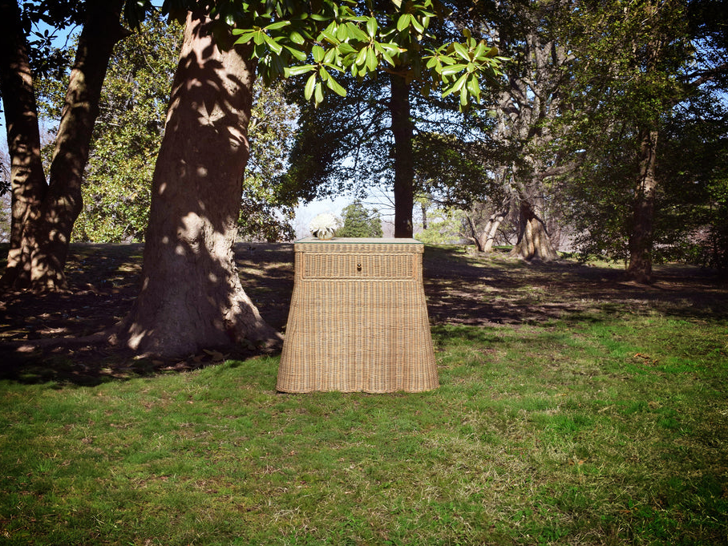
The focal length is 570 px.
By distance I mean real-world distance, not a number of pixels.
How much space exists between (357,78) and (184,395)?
11.4ft

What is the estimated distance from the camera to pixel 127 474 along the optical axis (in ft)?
12.5

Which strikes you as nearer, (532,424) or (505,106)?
(532,424)

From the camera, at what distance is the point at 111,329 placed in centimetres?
775

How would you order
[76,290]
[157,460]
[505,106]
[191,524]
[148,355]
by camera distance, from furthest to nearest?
1. [505,106]
2. [76,290]
3. [148,355]
4. [157,460]
5. [191,524]

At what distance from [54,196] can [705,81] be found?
17004 mm

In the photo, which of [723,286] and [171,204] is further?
[723,286]

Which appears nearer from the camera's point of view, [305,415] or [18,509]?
[18,509]

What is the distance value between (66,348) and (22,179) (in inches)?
217

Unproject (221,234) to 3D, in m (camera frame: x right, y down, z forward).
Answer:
(-1.89, -0.51, 7.58)

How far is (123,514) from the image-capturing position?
3.28m

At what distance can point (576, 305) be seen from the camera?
12.6 m

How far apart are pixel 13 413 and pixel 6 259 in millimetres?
10557

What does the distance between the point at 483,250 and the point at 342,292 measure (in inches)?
1111

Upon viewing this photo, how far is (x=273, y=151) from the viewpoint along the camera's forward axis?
22.8m

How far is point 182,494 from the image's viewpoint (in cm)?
350

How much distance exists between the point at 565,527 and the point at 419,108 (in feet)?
47.9

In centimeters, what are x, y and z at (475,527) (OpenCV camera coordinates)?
(61, 139, 313)

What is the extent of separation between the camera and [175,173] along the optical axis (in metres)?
7.21

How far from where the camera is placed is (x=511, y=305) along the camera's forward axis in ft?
41.1

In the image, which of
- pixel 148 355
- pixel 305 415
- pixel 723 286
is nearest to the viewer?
pixel 305 415

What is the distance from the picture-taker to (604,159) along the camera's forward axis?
55.4 ft

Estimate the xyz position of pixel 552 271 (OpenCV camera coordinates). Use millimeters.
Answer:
(7529, -63, 22921)
